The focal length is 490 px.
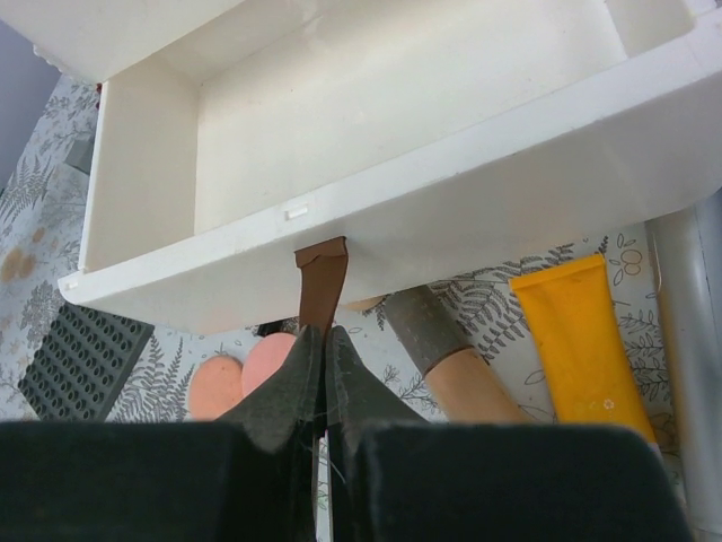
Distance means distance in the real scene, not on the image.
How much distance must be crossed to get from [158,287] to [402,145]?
0.125 m

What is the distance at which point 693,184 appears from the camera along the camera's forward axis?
0.158 metres

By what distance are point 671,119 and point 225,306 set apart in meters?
0.167

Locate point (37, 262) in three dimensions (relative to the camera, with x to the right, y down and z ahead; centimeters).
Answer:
(-36.5, -1.0, 52.3)

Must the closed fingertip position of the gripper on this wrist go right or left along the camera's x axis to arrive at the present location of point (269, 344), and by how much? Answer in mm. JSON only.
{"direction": "left", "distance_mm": 49}

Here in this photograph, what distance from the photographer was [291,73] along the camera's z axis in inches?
10.54

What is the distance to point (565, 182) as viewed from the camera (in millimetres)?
147

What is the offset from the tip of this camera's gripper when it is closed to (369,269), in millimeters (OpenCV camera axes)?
(14, -21, 36)

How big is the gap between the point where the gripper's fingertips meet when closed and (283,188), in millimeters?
123

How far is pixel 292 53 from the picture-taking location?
0.271 meters

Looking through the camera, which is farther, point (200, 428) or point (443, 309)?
point (443, 309)

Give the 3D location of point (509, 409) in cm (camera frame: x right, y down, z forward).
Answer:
(6.9, 6.4, 23.1)

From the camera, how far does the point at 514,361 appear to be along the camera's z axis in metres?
0.259

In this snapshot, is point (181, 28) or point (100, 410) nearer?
point (181, 28)

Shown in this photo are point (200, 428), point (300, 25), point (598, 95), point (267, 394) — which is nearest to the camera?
point (200, 428)

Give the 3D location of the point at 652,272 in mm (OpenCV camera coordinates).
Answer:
(140, 1, 244)

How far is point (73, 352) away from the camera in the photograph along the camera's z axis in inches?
16.64

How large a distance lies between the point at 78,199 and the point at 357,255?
477mm

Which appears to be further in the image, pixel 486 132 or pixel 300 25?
pixel 300 25

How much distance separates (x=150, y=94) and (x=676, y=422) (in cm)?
30.4

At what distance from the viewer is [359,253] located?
17.2 cm

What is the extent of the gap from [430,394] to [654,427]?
0.105 m

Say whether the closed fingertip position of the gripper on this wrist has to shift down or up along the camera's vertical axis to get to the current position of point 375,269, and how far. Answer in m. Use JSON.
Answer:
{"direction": "up", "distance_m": 0.021}

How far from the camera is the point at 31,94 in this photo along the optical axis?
0.679 meters

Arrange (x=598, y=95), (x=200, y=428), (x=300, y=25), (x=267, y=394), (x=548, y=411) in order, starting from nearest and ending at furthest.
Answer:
(x=200, y=428)
(x=267, y=394)
(x=598, y=95)
(x=548, y=411)
(x=300, y=25)

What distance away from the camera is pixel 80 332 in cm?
42.5
